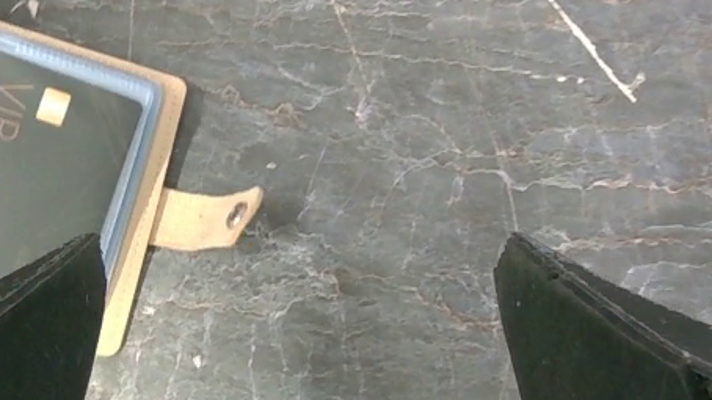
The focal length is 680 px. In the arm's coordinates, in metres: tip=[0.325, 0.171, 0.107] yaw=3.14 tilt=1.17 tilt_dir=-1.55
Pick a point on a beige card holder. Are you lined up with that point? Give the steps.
Beige card holder: pixel (179, 221)
Spot straight below the gripper: (318, 292)
Gap right in the picture ≈ -0.052 m
Gap up in the picture ≈ 0.027 m
Picture right, in the arm's axes = (cos(yaw), sin(yaw)) = (cos(3.14), sin(3.14)) = (-1.000, 0.002)
Picture up, in the arm's axes = (-sin(yaw), cos(yaw)) = (-0.002, -1.000)
Move = gap right * picture right + gap up * picture up = -0.052 * (-1.000, 0.002) + 0.027 * (-0.002, -1.000) = (0.052, -0.027) m
Target = tip + move = (0.325, 0.171) + (0.052, -0.027) = (0.377, 0.144) m
Length of the move = sqrt(0.052^2 + (-0.027)^2) = 0.059 m
Lined up (within 0.02 m)? 0.059 >= 0.02, so no
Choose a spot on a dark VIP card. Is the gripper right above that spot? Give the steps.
Dark VIP card: pixel (44, 127)
Spot straight below the gripper: (318, 292)
Gap right in the picture ≈ -0.084 m
Gap up in the picture ≈ 0.047 m
Picture right, in the arm's axes = (cos(yaw), sin(yaw)) = (cos(3.14), sin(3.14)) = (-1.000, 0.002)
Picture up, in the arm's axes = (-sin(yaw), cos(yaw)) = (-0.002, -1.000)
Move = gap right * picture right + gap up * picture up = -0.084 * (-1.000, 0.002) + 0.047 * (-0.002, -1.000) = (0.084, -0.047) m
Target = tip + move = (0.325, 0.171) + (0.084, -0.047) = (0.409, 0.124) m
Length of the move = sqrt(0.084^2 + (-0.047)^2) = 0.096 m
Lined up (within 0.02 m)? 0.096 >= 0.02, so no
